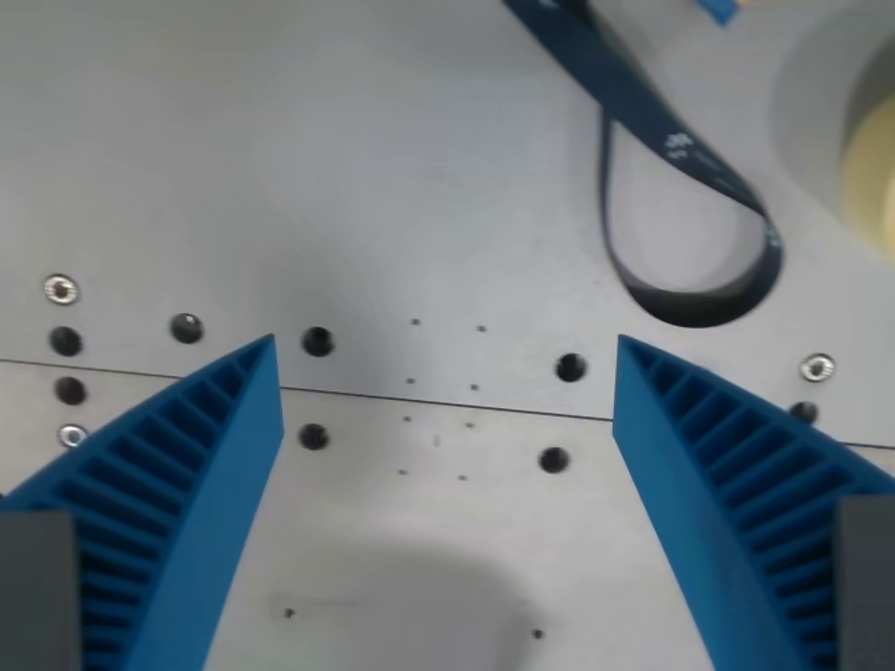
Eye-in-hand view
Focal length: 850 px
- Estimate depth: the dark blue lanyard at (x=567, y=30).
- Approximately 0.380 m.
